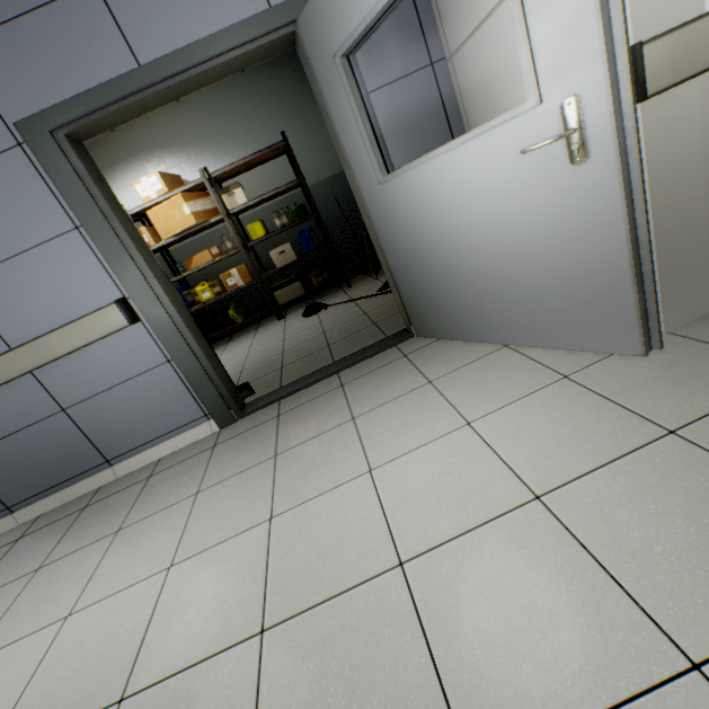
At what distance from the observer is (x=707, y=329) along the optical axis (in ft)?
5.10

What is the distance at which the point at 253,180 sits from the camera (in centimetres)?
563

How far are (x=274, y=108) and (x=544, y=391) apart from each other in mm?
5743

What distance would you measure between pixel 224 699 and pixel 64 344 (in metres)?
2.30

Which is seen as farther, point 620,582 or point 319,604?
point 319,604

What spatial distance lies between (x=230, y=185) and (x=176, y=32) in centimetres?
318

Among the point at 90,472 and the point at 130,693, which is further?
the point at 90,472

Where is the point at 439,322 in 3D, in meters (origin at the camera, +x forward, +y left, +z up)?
(2.43, -0.57, 0.21)

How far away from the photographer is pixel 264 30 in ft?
6.79

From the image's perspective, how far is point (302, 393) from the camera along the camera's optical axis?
2.74 m

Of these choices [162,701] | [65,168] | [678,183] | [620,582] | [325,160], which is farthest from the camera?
[325,160]

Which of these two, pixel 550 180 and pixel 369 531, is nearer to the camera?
pixel 369 531

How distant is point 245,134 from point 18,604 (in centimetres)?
581

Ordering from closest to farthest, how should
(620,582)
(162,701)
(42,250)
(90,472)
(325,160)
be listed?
(620,582)
(162,701)
(42,250)
(90,472)
(325,160)

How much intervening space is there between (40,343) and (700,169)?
3.61 metres

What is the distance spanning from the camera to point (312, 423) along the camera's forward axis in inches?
89.4

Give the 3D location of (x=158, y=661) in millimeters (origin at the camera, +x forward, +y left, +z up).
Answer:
(1236, 670, -1049)

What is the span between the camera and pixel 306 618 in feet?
3.78

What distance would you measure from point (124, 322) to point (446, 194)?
2169mm

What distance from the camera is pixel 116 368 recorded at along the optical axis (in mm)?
2542

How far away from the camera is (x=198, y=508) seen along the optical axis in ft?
6.40

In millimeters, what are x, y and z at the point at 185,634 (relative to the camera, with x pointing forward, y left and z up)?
(1287, 601, -996)

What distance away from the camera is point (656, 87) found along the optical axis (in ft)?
4.21
